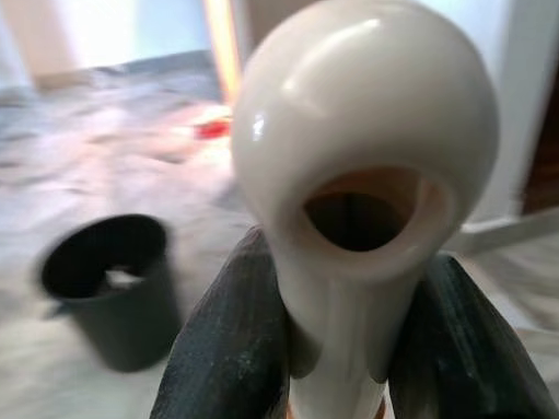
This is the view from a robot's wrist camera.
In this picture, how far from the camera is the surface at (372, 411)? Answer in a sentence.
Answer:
The z-distance from the camera to the surface at (372, 411) is 90 mm.
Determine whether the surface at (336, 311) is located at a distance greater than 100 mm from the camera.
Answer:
no
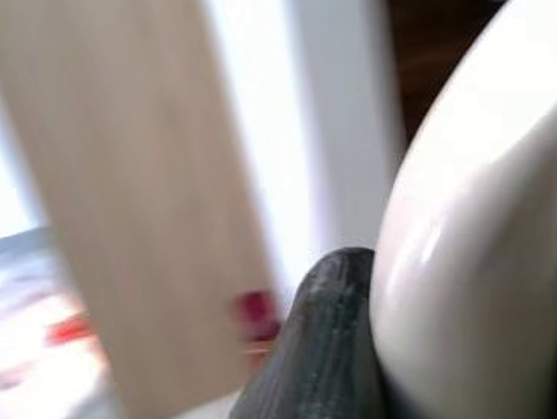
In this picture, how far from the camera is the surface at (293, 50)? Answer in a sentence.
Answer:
The z-distance from the camera to the surface at (293, 50) is 878 mm.
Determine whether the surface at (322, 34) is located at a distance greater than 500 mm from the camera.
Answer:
yes
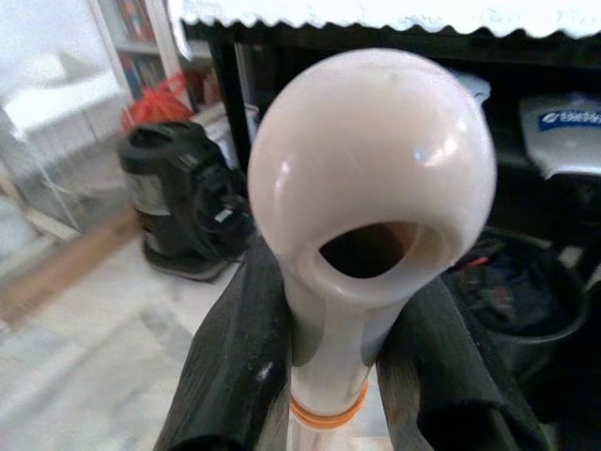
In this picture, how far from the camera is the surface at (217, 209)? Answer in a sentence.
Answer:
The z-distance from the camera to the surface at (217, 209) is 943 mm.
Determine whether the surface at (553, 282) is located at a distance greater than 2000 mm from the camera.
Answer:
no
